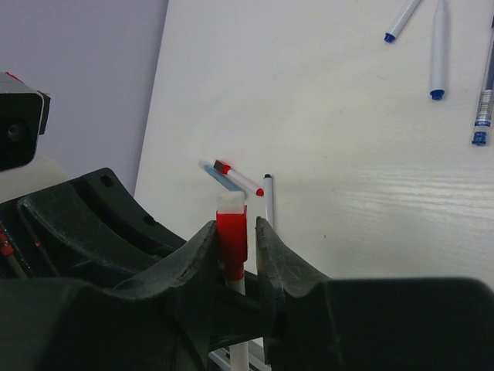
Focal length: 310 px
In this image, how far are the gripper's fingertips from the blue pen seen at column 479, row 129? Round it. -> 18cm.
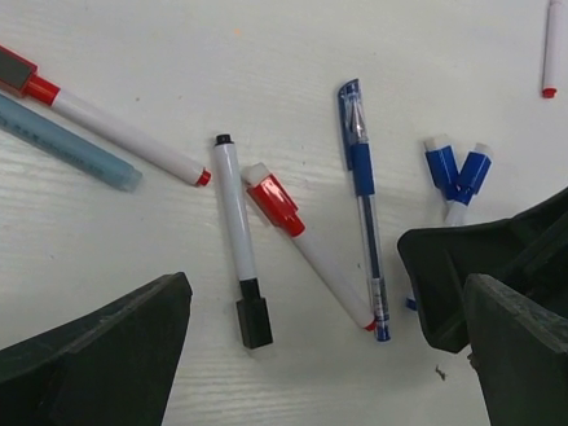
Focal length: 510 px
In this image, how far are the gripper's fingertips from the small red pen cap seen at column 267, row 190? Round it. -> 11cm.
